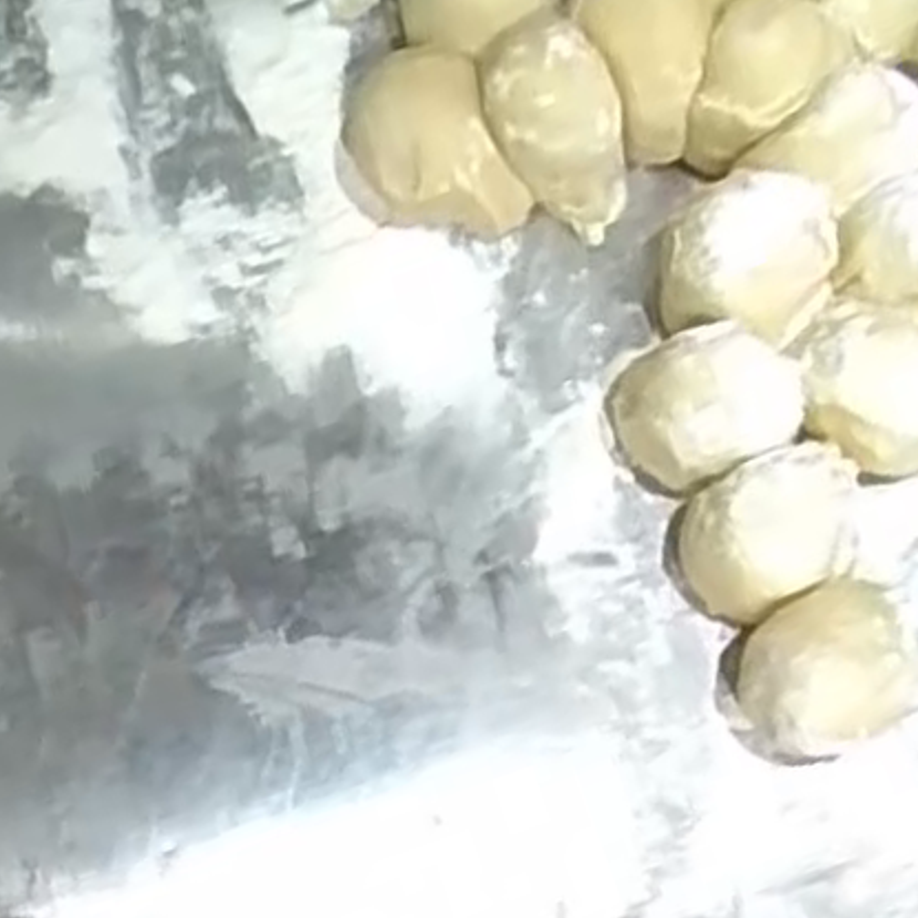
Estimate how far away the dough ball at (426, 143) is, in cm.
51.1
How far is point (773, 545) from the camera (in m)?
0.464
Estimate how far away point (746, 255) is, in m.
0.473
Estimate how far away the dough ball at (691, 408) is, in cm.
49.2
